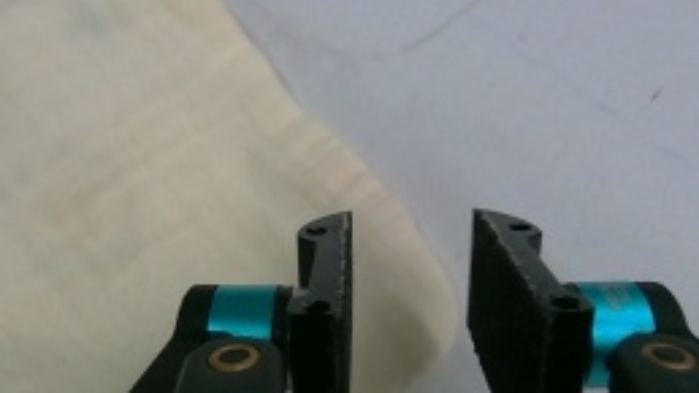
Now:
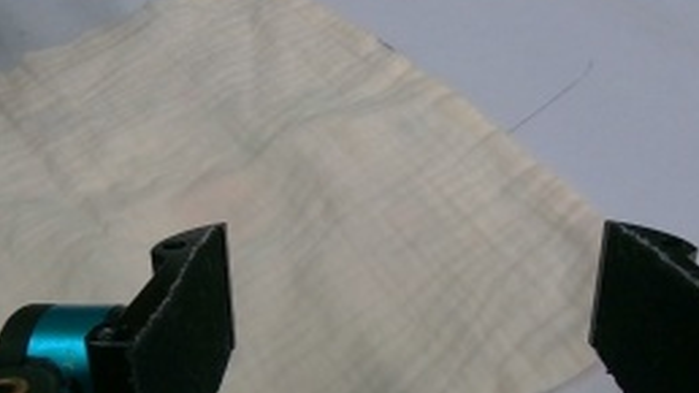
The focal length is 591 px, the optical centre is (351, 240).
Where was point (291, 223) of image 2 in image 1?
[242, 109]
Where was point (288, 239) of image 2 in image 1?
[241, 134]
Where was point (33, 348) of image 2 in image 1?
on the gripper
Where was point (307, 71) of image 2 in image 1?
out of view
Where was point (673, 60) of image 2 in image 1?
out of view
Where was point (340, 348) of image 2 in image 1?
hidden
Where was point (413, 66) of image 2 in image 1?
out of view
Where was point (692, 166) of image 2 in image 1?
out of view
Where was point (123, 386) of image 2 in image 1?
on the gripper
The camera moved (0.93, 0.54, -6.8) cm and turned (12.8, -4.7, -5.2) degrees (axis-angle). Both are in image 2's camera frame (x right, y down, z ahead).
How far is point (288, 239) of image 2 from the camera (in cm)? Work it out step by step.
Match in image 1: (241, 134)
Lens distortion: small
With the camera's turn undone = (241, 134) rotated by (-12.8, 4.7, 5.2) degrees = (296, 260)
Shift in y = 260 - 239 = 21 px
Pixels from centre = 260 - 240 = 20 px
Depth = (focal length * move down - pixels from centre * move ahead) / shift = (591 * 0.54 - 20 * (-6.8)) / 21 = (319.14 - (-136)) / 21 = 455.14 / 21 = 21.7 cm
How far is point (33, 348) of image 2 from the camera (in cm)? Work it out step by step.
Match in image 1: it moves with the camera, so can't triangulate
Depth by eye ≈ 7.4 cm
